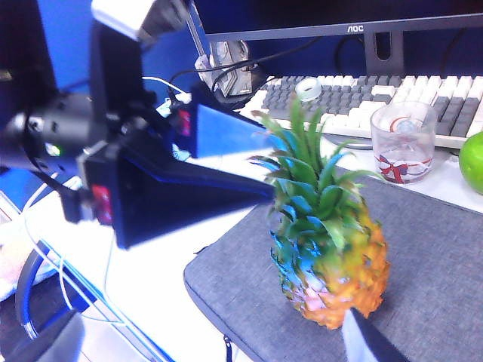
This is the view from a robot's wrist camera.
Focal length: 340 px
how far do I still have to push forward to be even with the pineapple
(in mm) Roughly is fine. 136
Which way should I jog the tool to line it up with the pineapple, left or right? right
